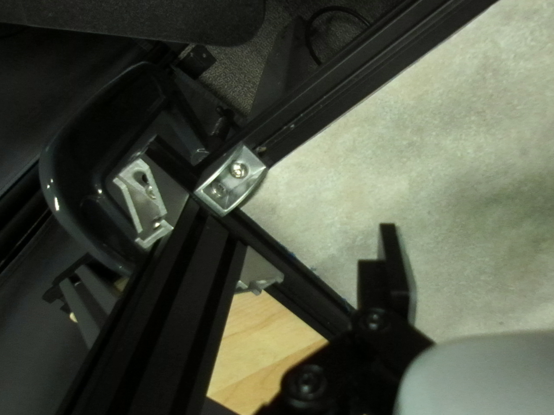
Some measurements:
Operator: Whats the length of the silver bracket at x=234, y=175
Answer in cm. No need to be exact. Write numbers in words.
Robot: Three centimetres
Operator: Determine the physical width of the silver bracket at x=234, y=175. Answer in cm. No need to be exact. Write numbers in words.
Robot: Two centimetres
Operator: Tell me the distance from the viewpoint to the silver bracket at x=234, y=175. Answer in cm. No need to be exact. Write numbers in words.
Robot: Twenty-three centimetres
